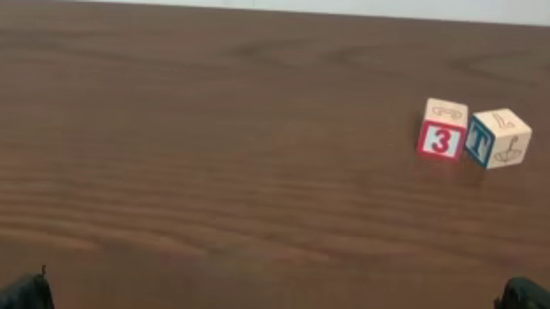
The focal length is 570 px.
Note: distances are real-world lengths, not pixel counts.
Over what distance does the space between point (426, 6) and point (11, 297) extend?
0.57 m

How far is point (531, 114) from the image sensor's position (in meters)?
0.46

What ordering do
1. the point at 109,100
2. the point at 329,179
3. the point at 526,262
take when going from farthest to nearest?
the point at 109,100 → the point at 329,179 → the point at 526,262

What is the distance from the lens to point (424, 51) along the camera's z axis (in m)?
0.55

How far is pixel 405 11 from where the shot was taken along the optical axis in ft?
1.96

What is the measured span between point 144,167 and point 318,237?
0.426 ft

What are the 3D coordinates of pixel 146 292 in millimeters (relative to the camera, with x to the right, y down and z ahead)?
(-67, 72, 307)

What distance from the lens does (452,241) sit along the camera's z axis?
34.5 centimetres

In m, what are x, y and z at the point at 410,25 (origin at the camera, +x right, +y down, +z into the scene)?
(0.142, -0.136, 0.589)

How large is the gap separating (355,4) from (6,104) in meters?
0.35

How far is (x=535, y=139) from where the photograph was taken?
17.04 inches

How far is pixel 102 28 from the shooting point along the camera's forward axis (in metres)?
0.56

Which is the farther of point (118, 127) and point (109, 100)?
point (109, 100)

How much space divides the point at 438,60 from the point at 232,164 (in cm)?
24.5

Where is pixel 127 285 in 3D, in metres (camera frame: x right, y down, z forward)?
(-0.079, 0.069, 0.311)

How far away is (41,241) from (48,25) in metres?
0.30

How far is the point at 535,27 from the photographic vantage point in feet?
1.97

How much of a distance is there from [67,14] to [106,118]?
0.677ft

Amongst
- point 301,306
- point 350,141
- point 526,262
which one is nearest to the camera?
point 301,306

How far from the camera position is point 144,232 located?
34.2 centimetres

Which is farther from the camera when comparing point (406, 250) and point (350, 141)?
point (350, 141)

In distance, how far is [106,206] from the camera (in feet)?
1.18

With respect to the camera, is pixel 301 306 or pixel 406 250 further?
pixel 406 250
